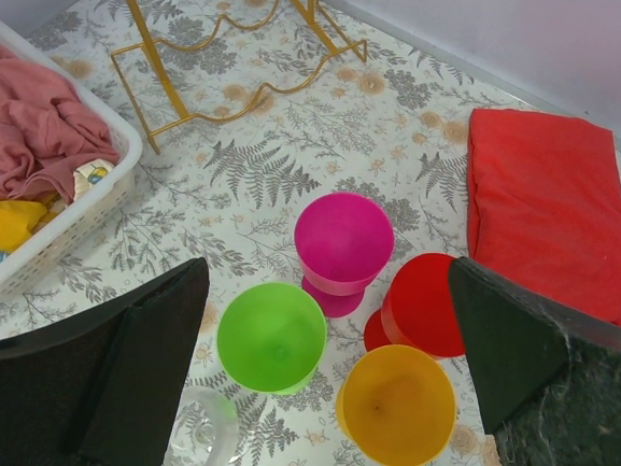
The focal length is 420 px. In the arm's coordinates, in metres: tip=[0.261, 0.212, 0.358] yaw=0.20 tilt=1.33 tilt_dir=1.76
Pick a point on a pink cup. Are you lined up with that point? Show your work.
Pink cup: at (342, 234)
Where the gripper would land if lowered straight down: (322, 347)
Error right in the picture: about 0.020 m
Error up in the picture: about 0.116 m
Picture right, in the arm's axes = (cos(yaw), sin(yaw)) = (cos(0.20), sin(0.20)) = (0.980, 0.199)
Picture up, in the arm's axes = (-sin(yaw), cos(yaw)) = (-0.199, 0.980)
Move = error right * picture right + error up * picture up = 0.020 * (0.980, 0.199) + 0.116 * (-0.199, 0.980) = (-0.003, 0.118) m
Goal = tip + move = (0.261, 0.212) + (-0.003, 0.118) = (0.258, 0.330) m
Distance to move = sqrt((-0.003)^2 + 0.118^2) = 0.118 m
Lined up (within 0.02 m)? 0.118 >= 0.02, so no
